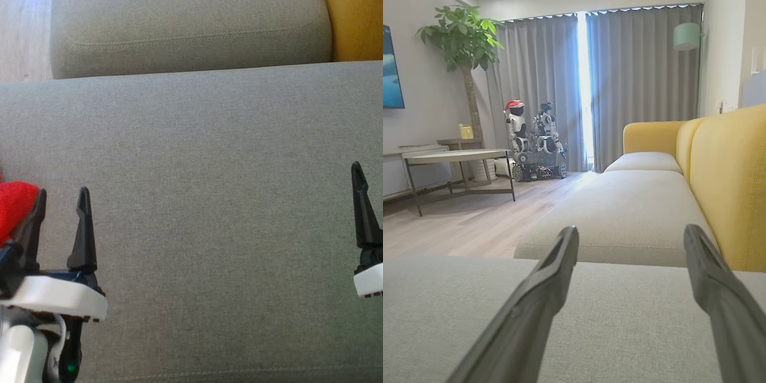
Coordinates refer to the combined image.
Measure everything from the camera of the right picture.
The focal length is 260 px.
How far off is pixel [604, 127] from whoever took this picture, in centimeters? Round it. 383 cm
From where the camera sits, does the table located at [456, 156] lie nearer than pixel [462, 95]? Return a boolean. true
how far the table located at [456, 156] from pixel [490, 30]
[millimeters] 2162 mm
